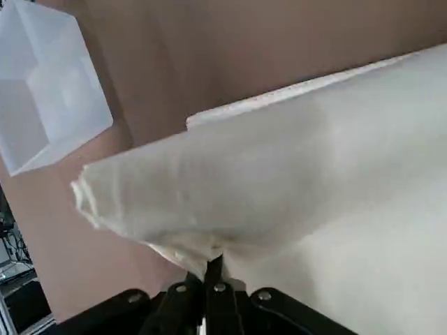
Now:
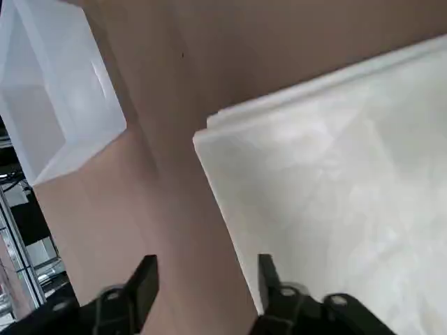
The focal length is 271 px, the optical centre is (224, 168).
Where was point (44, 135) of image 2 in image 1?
[24, 127]
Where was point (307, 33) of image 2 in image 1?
[263, 59]
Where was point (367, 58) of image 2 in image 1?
[302, 80]
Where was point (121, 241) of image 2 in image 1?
[100, 227]
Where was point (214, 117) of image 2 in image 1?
[192, 116]
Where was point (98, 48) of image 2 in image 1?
[88, 52]
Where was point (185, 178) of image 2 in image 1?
hidden
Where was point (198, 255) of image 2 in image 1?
hidden
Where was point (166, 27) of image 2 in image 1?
[154, 42]
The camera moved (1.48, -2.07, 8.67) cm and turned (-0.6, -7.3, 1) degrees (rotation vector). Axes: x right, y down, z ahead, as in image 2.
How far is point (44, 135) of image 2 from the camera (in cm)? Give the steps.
In image 1: (24, 127)
Lens distortion: small
Without the rotation = (24, 127) rotated by (0.6, 7.3, -1) degrees = (72, 130)
Parallax in x = 72 - 44 = 28 px
Pixels from centre = 72 - 224 = -152 px
Depth = (focal length · move right - pixels from centre · move ahead) / parallax = (271 · 1.48 - (-152) · 8.67) / 28 = (401.08 - (-1317.84)) / 28 = 1718.92 / 28 = 61.4 cm
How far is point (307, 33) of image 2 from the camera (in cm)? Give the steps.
In image 1: (263, 59)
Lens distortion: small
Without the rotation = (263, 59) rotated by (0.6, 7.3, -1) degrees = (297, 52)
Parallax in y = 52 - 33 = 19 px
Pixels from centre = 52 - 168 = -116 px
Depth = (focal length · move down - pixels from centre · move ahead) / parallax = (271 · (-2.07) - (-116) · 8.67) / 19 = (-560.97 - (-1005.72)) / 19 = 444.75 / 19 = 23.4 cm
